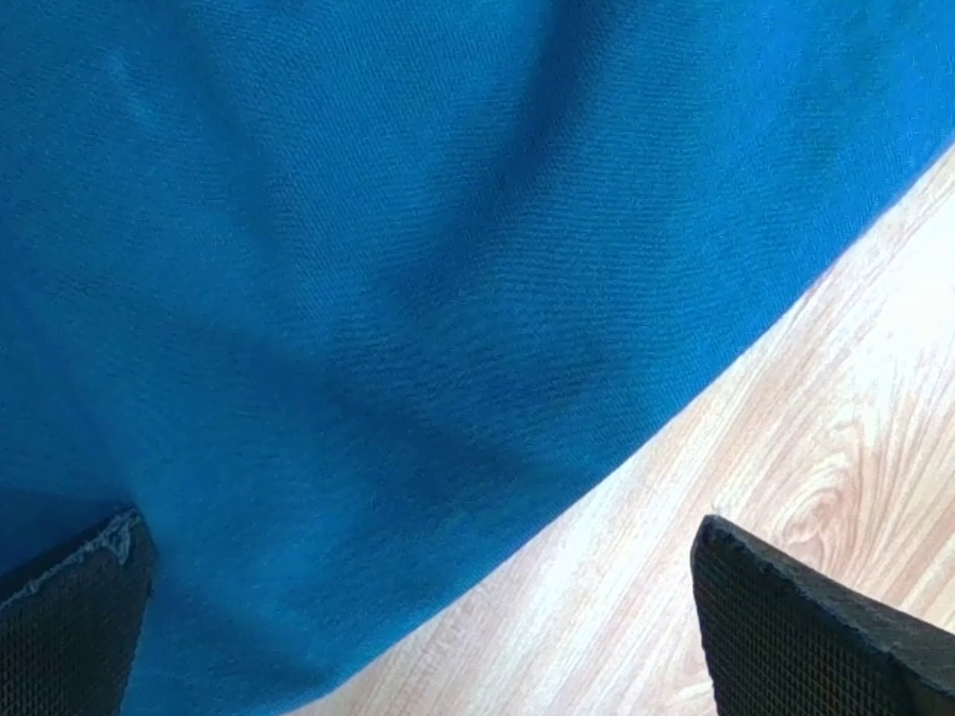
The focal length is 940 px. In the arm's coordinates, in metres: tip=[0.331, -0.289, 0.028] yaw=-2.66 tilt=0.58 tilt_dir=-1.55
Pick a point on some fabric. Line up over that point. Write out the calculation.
Fabric: pixel (244, 209)
Where the gripper would land: (397, 507)
Error right in the image ≈ -0.023 m
Error up in the image ≈ 0.051 m
Image right, in the arm's axes = (cos(yaw), sin(yaw)) = (cos(-2.66), sin(-2.66)) = (-0.886, -0.463)
Image up, in the arm's axes = (-sin(yaw), cos(yaw)) = (0.463, -0.886)
Move = error right × image right + error up × image up = -0.023 × (-0.886, -0.463) + 0.051 × (0.463, -0.886) = (0.044, -0.035) m
Goal = tip + move = (0.331, -0.289) + (0.044, -0.035) = (0.375, -0.324) m
Length of the move = √(0.044² + (-0.035)²) = 0.056 m
Lined up before the move (within 0.02 m)? 0.056 ≥ 0.02, so no
